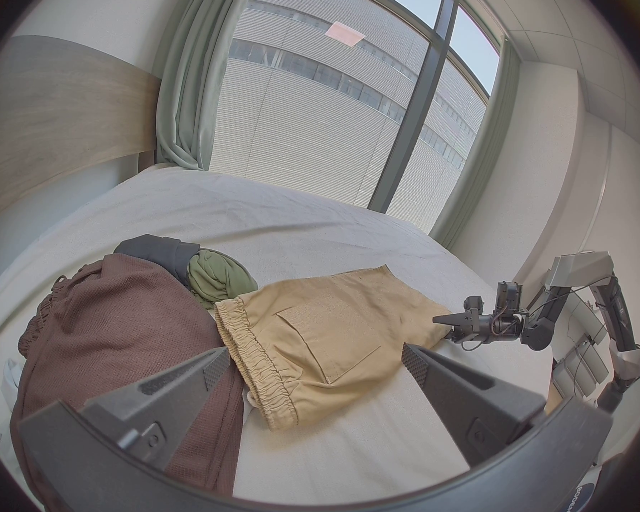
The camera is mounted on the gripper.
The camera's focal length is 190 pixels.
the spot at (246, 107) distance from lens - 85 cm.
camera-to-spot at (292, 114) distance - 97 cm.
measured depth of the spot at (366, 341) - 26 cm.
